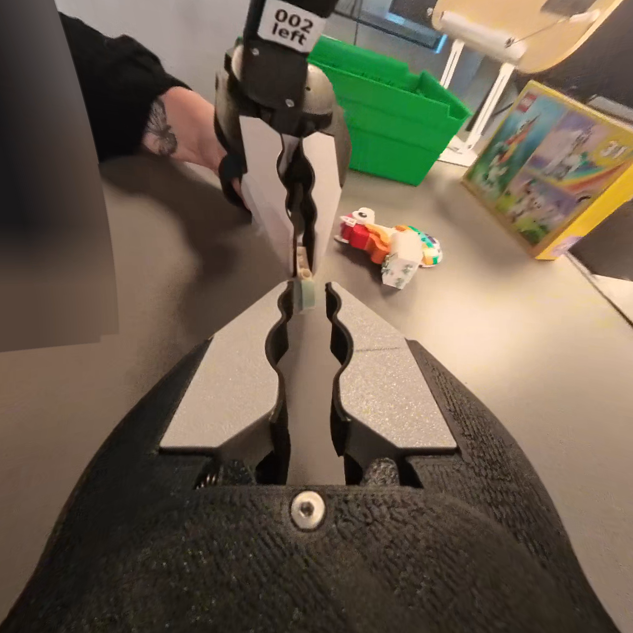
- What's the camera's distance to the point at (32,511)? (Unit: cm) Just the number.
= 12
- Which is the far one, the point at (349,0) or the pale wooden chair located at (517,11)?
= point at (349,0)
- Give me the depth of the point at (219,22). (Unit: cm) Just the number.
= 205
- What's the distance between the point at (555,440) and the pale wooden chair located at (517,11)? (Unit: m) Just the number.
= 0.60
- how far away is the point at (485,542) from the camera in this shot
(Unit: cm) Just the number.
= 5
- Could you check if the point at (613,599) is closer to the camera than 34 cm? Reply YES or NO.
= YES
